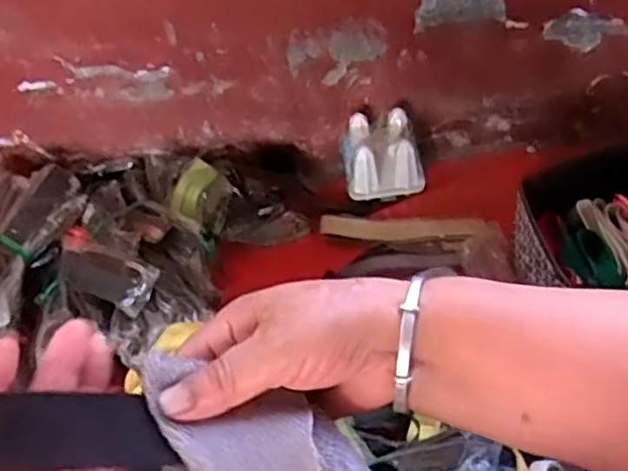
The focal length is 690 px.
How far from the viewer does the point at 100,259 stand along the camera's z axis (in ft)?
3.04

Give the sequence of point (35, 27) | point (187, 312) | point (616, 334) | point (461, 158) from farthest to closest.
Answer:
1. point (461, 158)
2. point (35, 27)
3. point (187, 312)
4. point (616, 334)

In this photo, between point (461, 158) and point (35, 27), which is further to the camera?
point (461, 158)

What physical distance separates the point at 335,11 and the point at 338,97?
154 millimetres

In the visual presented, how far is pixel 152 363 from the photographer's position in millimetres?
308

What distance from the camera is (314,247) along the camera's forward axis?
107.7cm

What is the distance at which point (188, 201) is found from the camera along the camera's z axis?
1.02 m

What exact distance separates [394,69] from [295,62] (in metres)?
0.16

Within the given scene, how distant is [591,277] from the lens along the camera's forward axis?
0.90 m

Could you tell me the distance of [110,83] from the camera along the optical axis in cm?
107.1

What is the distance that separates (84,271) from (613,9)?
2.819 ft

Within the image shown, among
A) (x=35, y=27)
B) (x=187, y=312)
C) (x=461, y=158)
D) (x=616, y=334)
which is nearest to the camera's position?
(x=616, y=334)

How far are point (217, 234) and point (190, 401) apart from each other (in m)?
0.79

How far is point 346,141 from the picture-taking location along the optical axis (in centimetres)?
116.3

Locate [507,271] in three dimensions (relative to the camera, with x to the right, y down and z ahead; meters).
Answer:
(0.276, 0.050, 0.967)

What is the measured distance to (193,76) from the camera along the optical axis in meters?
1.06

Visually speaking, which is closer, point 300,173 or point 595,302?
point 595,302

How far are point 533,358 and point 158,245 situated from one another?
2.425ft

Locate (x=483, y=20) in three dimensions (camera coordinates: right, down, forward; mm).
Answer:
(257, -327, 1028)

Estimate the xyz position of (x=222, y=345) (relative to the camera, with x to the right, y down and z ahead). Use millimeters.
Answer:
(-41, 50, 324)

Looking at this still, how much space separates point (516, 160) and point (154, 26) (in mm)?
628

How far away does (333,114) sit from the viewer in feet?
3.76
